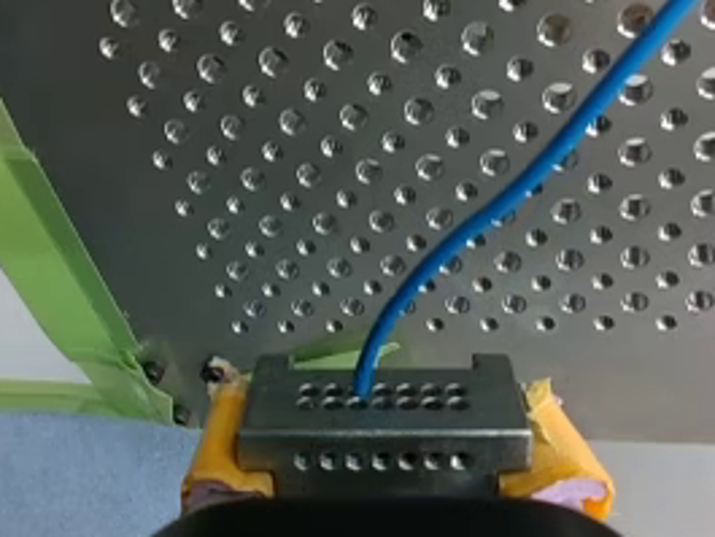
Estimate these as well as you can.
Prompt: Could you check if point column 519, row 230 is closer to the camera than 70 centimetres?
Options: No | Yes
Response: Yes

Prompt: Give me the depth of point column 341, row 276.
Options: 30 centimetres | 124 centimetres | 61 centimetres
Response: 30 centimetres

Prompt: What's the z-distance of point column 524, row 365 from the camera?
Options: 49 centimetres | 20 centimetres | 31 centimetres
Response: 31 centimetres

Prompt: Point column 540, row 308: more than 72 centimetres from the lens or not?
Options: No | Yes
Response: No

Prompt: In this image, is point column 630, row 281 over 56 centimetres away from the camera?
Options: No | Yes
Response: No

